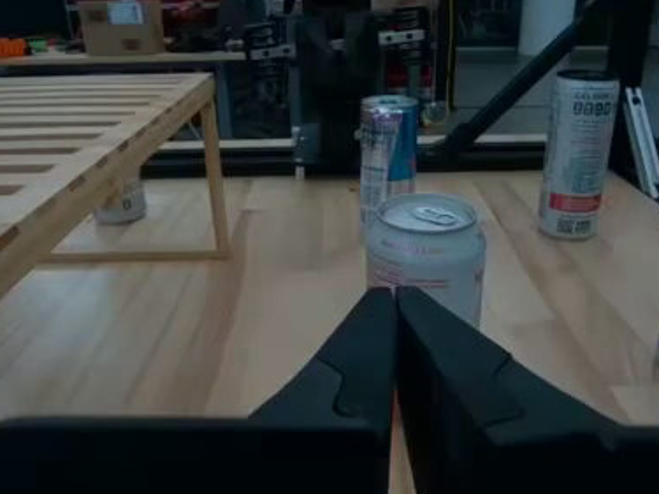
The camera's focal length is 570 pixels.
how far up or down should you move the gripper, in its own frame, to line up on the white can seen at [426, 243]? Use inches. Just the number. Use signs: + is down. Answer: 2.1
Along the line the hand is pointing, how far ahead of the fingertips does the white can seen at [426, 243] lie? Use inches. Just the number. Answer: 6.6
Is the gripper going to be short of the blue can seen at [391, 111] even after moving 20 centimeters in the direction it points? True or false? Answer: True
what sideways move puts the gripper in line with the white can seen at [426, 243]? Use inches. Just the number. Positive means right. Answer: 1.1
